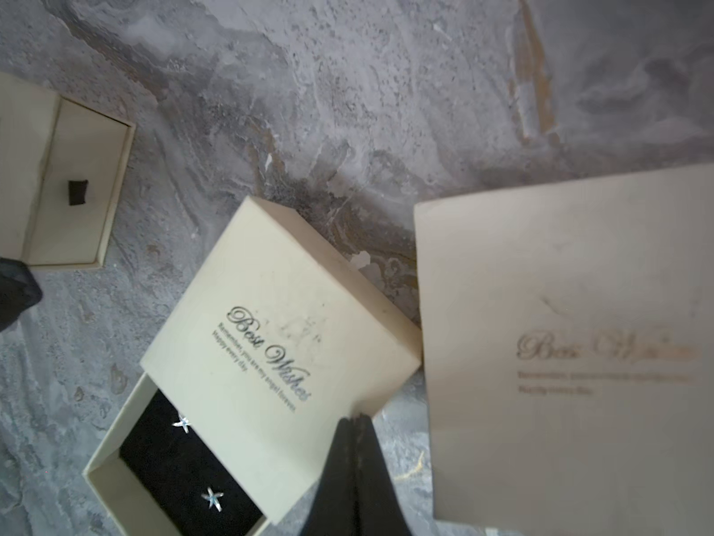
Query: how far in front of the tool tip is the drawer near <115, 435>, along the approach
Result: Approximately 40 mm
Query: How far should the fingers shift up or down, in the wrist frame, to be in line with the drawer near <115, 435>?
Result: Down 59 mm
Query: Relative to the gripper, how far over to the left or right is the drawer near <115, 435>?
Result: Left 129 mm
